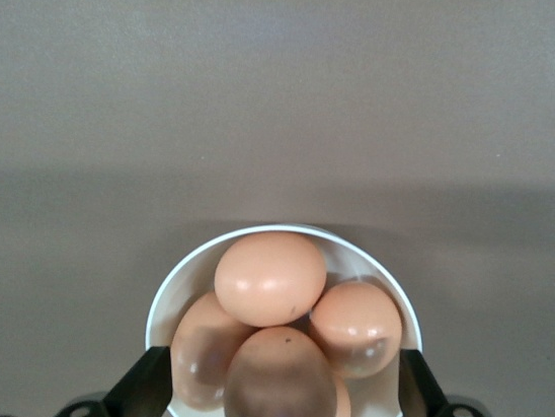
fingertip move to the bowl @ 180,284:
left by 4.8 centimetres, then up by 2.8 centimetres, then forward by 1.3 centimetres
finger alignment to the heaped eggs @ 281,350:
left by 0.2 centimetres, then up by 0.9 centimetres
